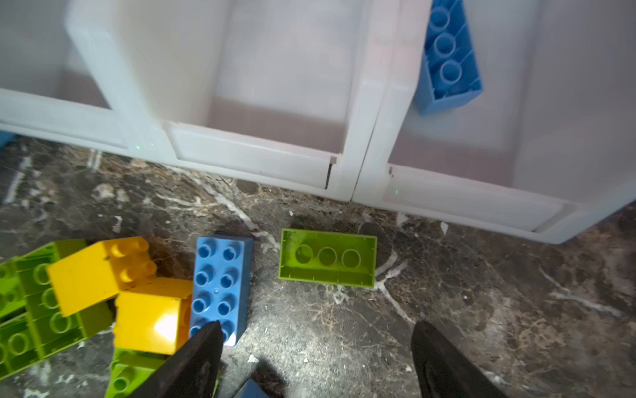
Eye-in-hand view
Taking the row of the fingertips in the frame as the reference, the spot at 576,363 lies below it.
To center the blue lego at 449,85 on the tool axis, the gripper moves 0.082 m to the right and 0.088 m up.
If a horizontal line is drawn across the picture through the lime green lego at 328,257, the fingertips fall below it.
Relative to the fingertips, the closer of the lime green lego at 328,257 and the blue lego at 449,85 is the lime green lego.
